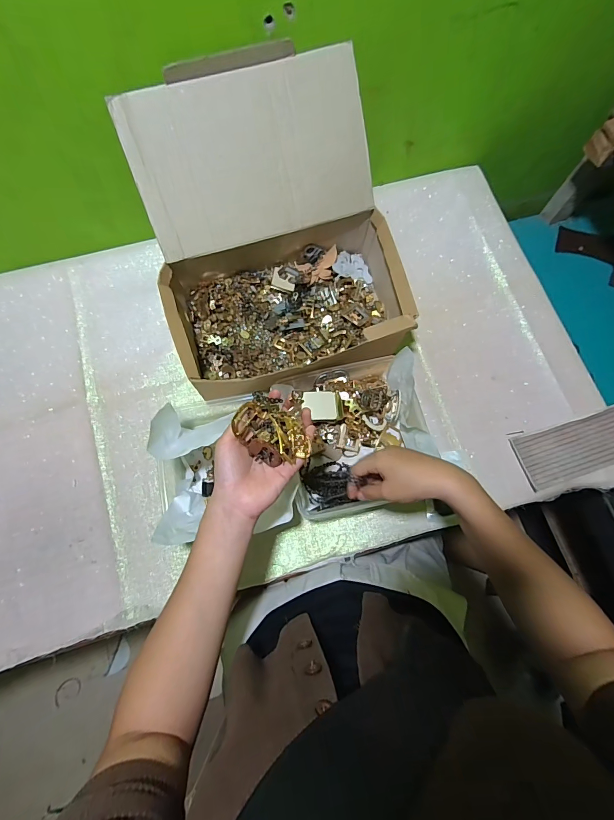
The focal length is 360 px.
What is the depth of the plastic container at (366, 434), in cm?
51.8
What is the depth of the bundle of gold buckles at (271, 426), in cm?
37.4
